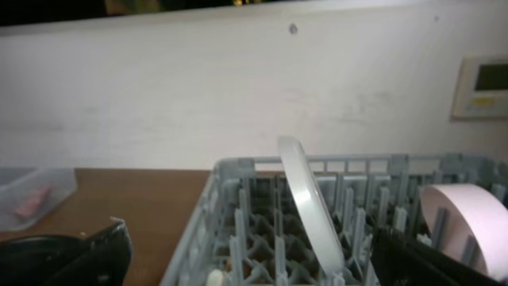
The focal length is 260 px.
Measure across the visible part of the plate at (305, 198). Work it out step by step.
Physical size ≈ 15.2 cm
Edge pixels: (285, 136), (335, 271)
Size in the image = √((335 − 285)² + (271 − 136)²) = 144 px
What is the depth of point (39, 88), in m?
0.683
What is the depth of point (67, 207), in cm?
55.8
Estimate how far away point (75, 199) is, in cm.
59.3
